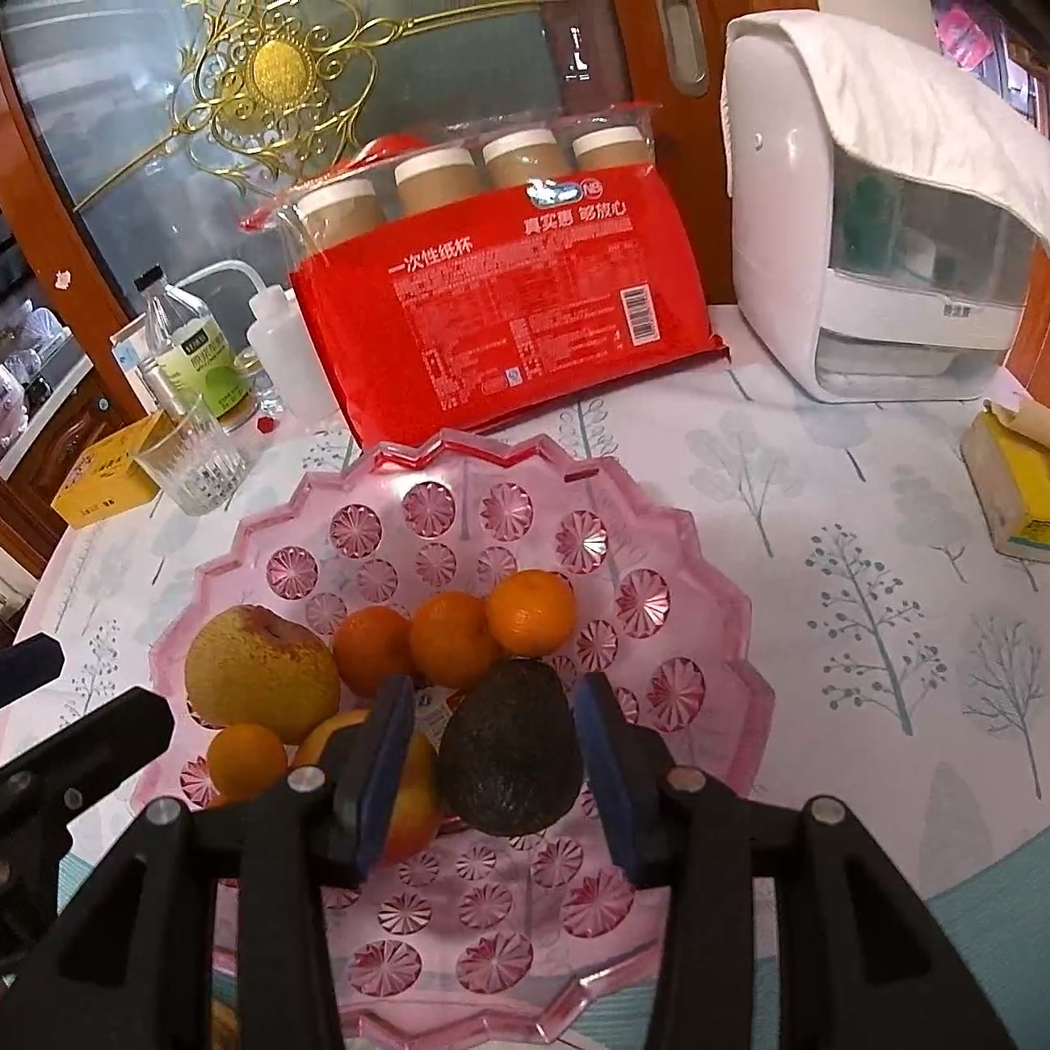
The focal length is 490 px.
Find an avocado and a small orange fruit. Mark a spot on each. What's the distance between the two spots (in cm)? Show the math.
Avocado: at (507, 756), depth ≈ 16.6 cm
Small orange fruit: at (530, 606), depth ≈ 20.8 cm
Gap in the image plane ≈ 5.1 cm
Depth gap = 20.8 − 16.6 = 4.2 cm
Straight-line distance = √(gap in the image plane² + depth gap²) = √(5.1² + 4.2²) = 6.6 cm
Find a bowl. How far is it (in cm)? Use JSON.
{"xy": [467, 942], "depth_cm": 14.3}
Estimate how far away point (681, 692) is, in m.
0.175
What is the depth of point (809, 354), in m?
0.272
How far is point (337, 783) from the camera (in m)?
0.079
